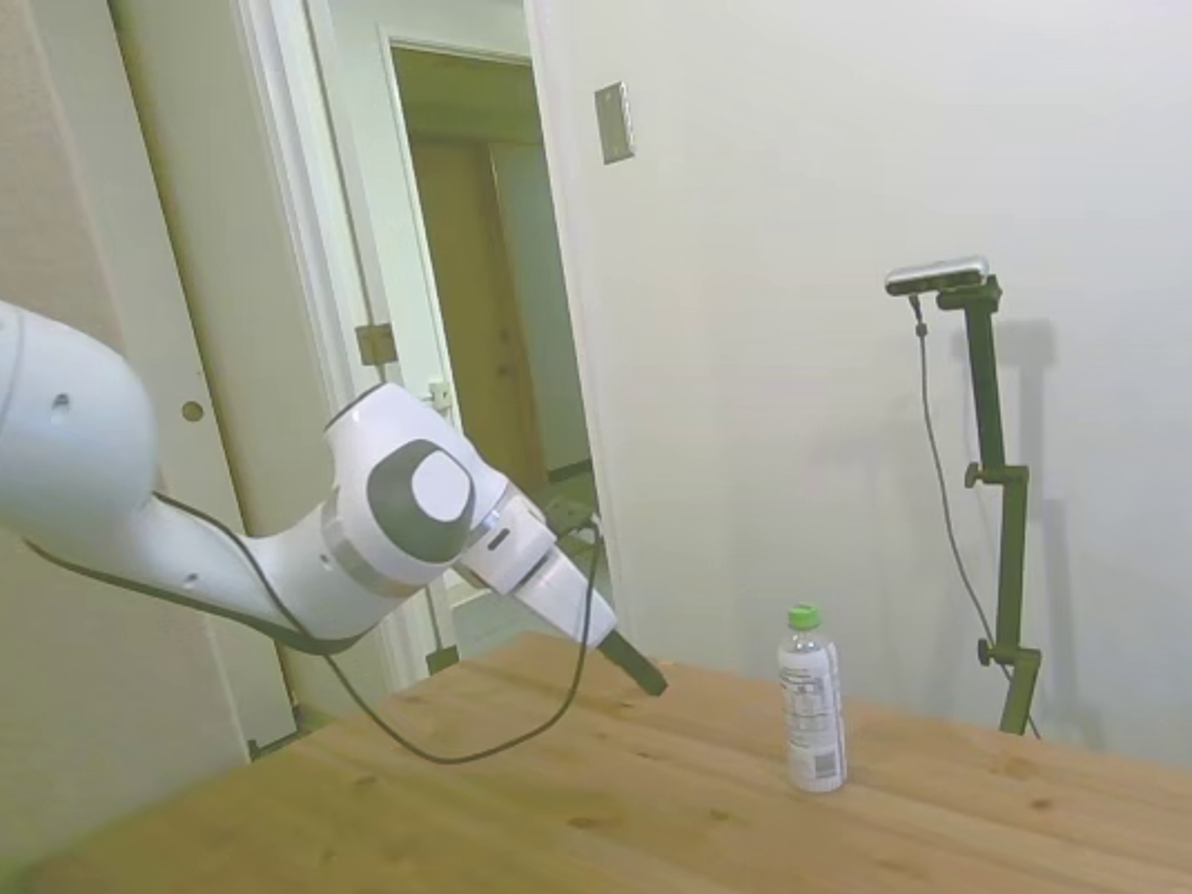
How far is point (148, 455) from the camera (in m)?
0.480
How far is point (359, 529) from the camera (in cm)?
59.8
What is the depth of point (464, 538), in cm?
64.0
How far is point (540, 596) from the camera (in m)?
0.676
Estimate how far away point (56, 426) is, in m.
0.429
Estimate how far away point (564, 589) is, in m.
0.679
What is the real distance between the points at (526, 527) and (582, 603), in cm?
7.4
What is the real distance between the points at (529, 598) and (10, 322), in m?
0.364
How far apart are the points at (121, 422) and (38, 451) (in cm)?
4.1
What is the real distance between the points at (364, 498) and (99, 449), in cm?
17.4
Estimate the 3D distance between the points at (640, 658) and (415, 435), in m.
0.266
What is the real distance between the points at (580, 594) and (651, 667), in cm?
12.4
